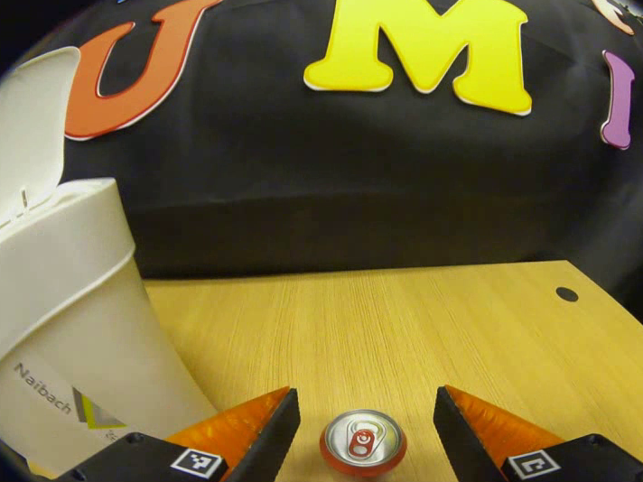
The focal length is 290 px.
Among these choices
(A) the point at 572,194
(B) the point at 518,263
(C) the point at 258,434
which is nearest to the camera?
(C) the point at 258,434

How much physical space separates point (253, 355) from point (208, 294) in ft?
0.53

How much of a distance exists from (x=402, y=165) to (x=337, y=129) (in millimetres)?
104

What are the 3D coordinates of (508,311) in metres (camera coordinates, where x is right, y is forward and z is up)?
(0.288, 0.365, -0.119)

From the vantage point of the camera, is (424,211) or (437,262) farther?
(437,262)

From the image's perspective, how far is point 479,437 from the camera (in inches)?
2.79

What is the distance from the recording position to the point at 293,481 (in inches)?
6.63

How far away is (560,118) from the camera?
0.34m

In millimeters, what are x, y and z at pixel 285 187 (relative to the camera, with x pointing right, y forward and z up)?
(-49, 378, 81)

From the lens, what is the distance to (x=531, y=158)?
37.1 cm

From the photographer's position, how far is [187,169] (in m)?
0.35

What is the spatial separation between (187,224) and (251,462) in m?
0.38

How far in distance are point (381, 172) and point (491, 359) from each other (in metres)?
0.32

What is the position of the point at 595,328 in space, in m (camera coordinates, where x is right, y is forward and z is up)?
(0.451, 0.295, -0.149)

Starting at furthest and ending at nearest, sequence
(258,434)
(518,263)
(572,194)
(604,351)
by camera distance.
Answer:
(518,263) → (572,194) → (604,351) → (258,434)

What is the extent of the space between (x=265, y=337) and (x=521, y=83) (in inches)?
22.79

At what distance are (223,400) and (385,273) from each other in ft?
1.11

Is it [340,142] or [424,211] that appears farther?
[424,211]

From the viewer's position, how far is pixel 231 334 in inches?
14.18

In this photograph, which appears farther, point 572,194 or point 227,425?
point 572,194

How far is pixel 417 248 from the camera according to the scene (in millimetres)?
459

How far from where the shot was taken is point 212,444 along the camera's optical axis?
0.08 metres

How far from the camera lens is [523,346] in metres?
0.29
